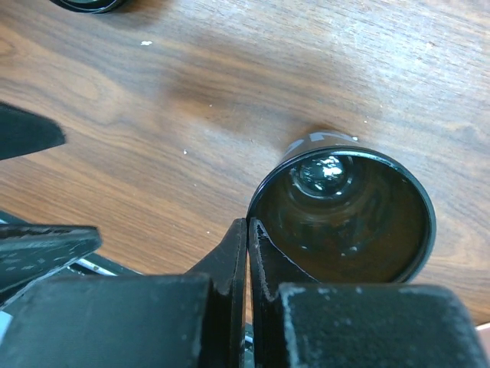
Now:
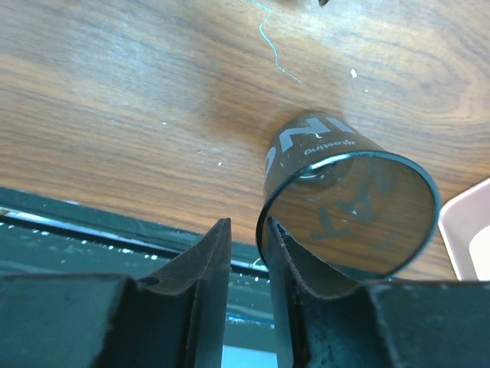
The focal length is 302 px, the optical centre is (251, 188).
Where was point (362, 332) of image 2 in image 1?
on the gripper
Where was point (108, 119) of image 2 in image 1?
[171, 224]
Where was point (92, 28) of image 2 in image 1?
[169, 170]
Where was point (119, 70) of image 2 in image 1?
[182, 195]
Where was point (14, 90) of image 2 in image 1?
[117, 198]
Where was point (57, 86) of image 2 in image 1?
[142, 199]
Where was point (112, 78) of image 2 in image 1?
[177, 199]
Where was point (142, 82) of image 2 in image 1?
[196, 204]
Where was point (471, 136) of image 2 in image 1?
[471, 279]
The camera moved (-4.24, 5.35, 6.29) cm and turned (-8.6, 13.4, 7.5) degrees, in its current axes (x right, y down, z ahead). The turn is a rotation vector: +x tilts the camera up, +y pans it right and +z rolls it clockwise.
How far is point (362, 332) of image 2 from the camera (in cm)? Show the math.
Same point in image 1: it moves with the camera, so can't triangulate
Depth by eye ≈ 3.6 cm
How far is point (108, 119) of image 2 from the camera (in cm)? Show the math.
Same point in image 1: (171, 224)
Lens distortion: small
With the camera's turn undone = (171, 224) rotated by (8.6, -13.4, -7.5) degrees = (93, 196)
Disparity in y = 196 - 119 = 77 px
Pixels from centre = 196 - 188 = 8 px
Depth = (focal length × move down - pixels from centre × move ahead) / disparity = (302 × 5.35 - 8 × 6.29) / 77 = (1615.7 - 50.32) / 77 = 1565.38 / 77 = 20.3 cm
